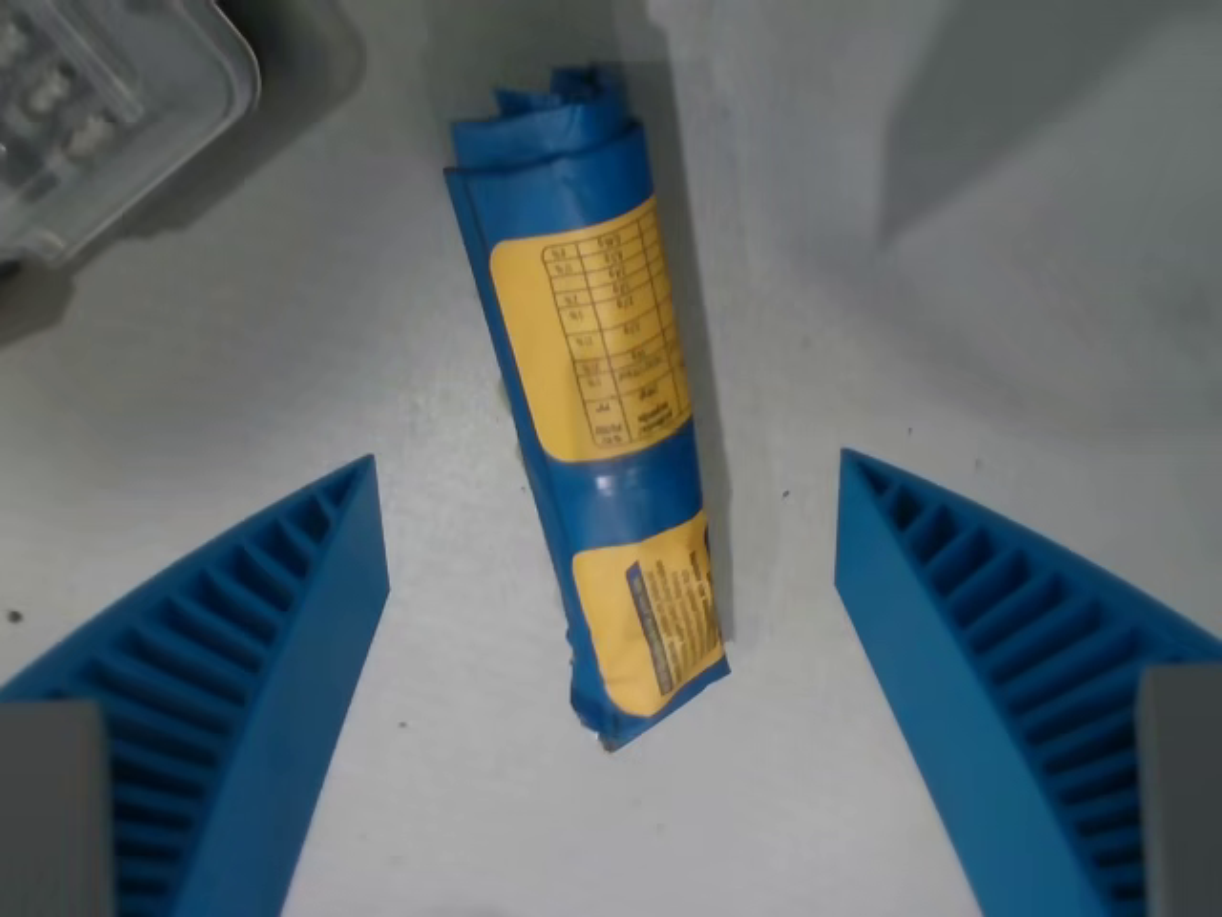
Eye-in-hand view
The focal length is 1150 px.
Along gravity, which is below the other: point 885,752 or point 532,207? Point 885,752
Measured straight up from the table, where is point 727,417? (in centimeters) 0 centimeters
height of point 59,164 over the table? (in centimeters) 2 centimeters
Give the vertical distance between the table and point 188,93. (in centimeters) 2 centimeters
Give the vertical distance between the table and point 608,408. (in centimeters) 3 centimeters
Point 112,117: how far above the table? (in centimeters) 2 centimeters
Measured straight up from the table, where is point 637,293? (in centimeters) 3 centimeters
